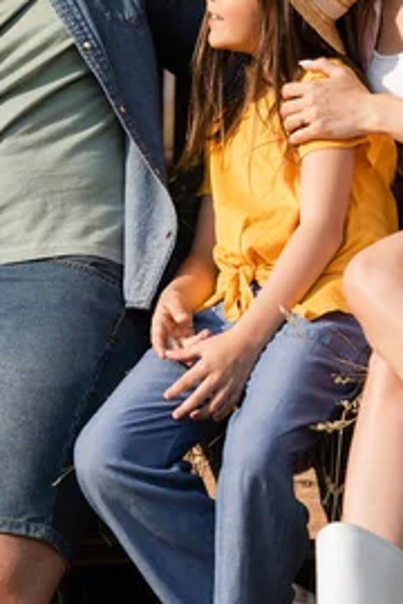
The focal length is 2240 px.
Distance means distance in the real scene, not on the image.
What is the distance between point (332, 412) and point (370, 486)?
0.91ft

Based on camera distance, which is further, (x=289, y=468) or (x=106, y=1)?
(x=106, y=1)

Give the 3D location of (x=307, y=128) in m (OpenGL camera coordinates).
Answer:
(0.19, 0.30, -3.92)

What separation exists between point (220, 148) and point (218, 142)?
0.02 m

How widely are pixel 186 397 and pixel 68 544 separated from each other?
0.34m

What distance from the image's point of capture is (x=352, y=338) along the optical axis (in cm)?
384

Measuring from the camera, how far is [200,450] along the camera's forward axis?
4067 mm

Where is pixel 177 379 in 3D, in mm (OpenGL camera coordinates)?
(-41, -134, -3883)

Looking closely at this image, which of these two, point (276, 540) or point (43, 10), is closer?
point (276, 540)

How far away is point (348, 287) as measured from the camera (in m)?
3.68

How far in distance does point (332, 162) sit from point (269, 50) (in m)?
0.31

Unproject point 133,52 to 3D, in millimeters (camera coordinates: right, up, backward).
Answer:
(-134, 488, -4360)

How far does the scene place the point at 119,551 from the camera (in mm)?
4271

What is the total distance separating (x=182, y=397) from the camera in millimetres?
3854

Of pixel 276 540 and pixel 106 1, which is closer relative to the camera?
pixel 276 540

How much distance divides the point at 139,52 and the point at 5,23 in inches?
10.7

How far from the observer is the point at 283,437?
12.1 ft

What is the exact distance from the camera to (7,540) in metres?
3.85

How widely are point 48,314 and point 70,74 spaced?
21.0 inches

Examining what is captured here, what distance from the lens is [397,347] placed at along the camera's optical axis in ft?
11.8

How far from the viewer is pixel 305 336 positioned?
3.81 meters
